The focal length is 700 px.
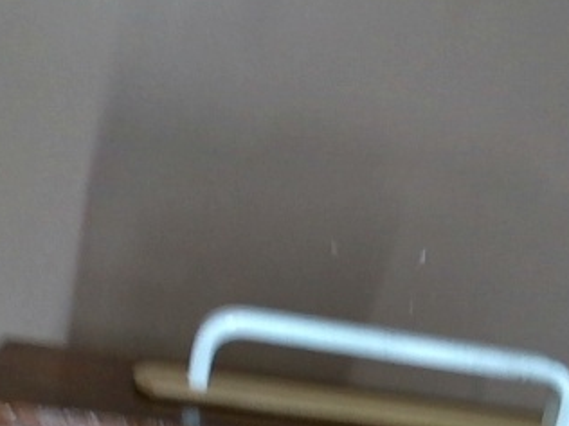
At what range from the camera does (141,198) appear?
398 mm

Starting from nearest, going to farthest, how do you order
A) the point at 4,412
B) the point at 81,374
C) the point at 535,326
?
the point at 4,412
the point at 81,374
the point at 535,326

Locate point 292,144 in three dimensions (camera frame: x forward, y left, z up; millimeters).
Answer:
(402, -5, 38)

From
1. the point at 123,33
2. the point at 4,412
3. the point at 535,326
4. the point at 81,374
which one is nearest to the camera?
the point at 4,412

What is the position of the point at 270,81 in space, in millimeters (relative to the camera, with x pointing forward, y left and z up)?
(395, 7, 71)

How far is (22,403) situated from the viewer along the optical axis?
229 millimetres

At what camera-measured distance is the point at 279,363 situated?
422mm

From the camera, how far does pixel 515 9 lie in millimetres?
403

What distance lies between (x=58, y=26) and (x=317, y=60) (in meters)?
0.137

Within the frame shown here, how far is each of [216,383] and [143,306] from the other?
0.147 metres

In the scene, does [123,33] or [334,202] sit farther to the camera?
[334,202]

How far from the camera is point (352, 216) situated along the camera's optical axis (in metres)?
0.412

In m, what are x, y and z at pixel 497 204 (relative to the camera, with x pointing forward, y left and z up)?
(0.421, -0.129, 0.005)

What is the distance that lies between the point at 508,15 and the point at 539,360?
0.704 ft

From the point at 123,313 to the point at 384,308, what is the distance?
15.6 centimetres

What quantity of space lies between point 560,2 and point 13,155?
0.316m

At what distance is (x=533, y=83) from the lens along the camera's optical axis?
41.1cm

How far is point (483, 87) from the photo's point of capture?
1.338 ft

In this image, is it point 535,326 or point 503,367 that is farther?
point 535,326

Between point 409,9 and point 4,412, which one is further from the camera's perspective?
point 409,9

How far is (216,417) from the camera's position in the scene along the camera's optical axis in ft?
0.812

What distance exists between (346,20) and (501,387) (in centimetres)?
24.9

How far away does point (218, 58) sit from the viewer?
15.37 inches
